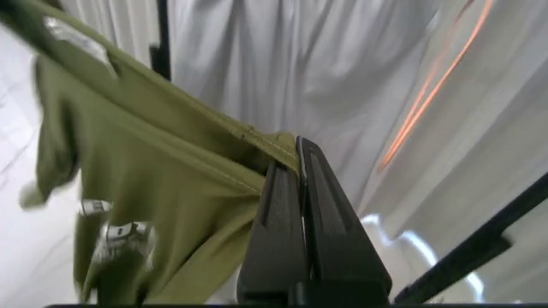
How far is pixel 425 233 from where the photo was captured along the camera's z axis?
45.46 inches

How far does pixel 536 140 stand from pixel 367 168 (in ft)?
2.003

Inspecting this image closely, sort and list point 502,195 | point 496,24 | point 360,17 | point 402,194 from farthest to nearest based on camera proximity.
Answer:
point 402,194
point 502,195
point 496,24
point 360,17

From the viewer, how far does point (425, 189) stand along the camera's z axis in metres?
1.017

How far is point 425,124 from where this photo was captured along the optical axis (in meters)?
0.928

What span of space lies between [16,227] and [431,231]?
159.5cm

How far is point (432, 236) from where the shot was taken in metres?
1.138

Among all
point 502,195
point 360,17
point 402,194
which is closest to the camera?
point 360,17

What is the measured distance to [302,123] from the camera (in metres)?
0.495

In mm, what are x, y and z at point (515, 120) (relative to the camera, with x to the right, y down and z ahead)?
(708, -96, 793)

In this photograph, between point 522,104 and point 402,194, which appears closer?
point 522,104

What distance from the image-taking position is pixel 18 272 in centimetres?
88.4

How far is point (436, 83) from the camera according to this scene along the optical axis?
0.861 metres

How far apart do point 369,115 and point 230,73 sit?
0.266 metres

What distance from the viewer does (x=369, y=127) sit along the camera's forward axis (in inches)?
20.68

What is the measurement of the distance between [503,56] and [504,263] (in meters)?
0.762

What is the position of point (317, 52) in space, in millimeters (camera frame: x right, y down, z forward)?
(66, -148, 407)

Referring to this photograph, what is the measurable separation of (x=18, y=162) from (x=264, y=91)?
53.29 inches

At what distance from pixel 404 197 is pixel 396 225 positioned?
14.3 cm

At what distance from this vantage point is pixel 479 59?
30.24 inches

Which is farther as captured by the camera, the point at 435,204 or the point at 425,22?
the point at 435,204

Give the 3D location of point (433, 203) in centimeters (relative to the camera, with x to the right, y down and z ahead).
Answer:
(62.1, 19.3, 105.4)

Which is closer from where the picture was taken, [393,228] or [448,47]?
[448,47]
